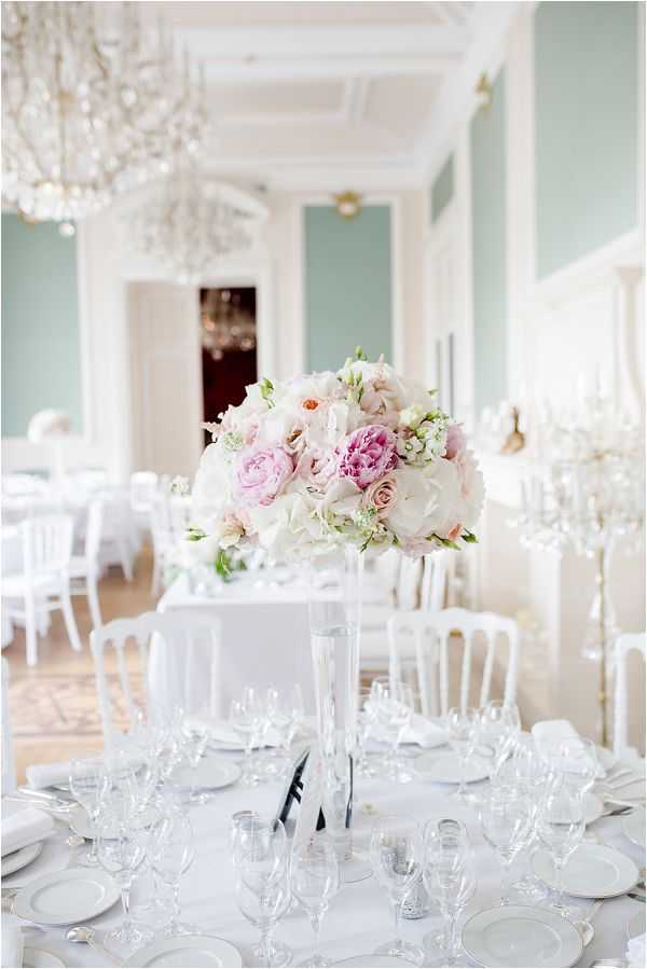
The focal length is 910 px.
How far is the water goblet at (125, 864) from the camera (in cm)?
146.4
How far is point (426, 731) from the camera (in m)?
2.271
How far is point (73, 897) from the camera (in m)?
1.581
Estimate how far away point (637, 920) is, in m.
1.484
